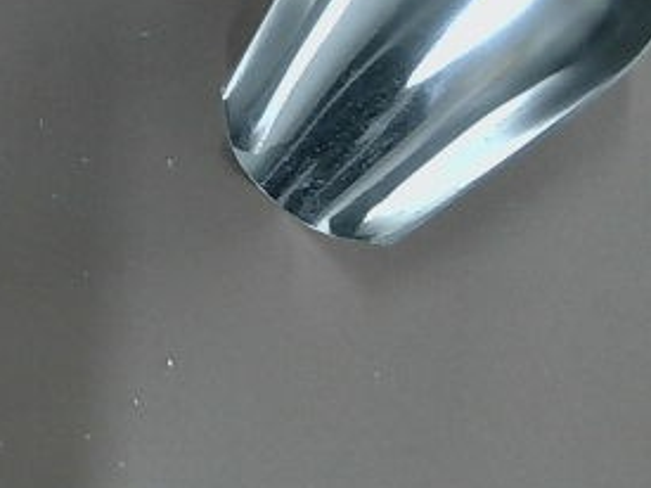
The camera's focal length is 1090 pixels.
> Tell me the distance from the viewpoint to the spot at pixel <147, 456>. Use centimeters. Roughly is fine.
approx. 35 centimeters
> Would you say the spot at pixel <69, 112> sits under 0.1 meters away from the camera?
no
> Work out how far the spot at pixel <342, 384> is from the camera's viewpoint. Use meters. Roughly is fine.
approx. 0.35 meters
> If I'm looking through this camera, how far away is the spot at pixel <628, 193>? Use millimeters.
approx. 357 millimeters
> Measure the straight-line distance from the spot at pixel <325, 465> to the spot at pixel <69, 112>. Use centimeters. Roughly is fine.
approx. 14 centimeters
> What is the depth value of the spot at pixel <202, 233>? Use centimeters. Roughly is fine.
approx. 35 centimeters
